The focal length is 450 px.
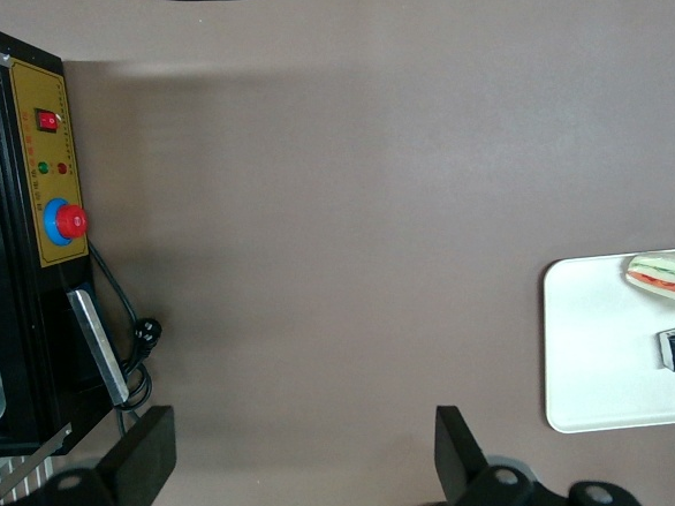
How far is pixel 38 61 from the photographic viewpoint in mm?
479

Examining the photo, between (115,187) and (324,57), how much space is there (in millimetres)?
305

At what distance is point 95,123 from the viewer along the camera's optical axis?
551 millimetres

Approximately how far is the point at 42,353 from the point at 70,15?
0.389m

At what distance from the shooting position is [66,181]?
1.700 ft

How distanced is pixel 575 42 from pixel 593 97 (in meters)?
0.072

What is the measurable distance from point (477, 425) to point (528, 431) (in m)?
0.070

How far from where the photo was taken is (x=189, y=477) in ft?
2.090

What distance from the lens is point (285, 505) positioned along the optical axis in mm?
638

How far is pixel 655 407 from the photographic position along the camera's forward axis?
61.5cm

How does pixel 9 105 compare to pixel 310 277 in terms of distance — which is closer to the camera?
pixel 9 105

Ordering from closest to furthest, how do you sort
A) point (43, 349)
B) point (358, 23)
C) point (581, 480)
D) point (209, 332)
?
point (43, 349)
point (358, 23)
point (209, 332)
point (581, 480)

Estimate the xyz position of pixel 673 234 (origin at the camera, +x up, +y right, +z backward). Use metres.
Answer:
(0.025, 0.448, -0.577)

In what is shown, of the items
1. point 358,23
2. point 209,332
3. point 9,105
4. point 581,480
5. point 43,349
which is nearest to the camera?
point 9,105

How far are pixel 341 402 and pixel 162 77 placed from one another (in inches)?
18.81

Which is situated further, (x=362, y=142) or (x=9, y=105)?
(x=362, y=142)

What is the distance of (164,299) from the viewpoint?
58.9cm

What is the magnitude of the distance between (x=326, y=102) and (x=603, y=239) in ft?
1.322

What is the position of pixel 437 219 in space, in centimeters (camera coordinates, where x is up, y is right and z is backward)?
(4.3, 12.9, -57.6)

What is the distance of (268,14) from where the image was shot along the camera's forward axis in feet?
1.765

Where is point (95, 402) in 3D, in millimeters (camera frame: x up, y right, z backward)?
(-182, -294, -549)

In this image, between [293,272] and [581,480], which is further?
[581,480]

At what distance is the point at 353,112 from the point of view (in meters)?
0.555
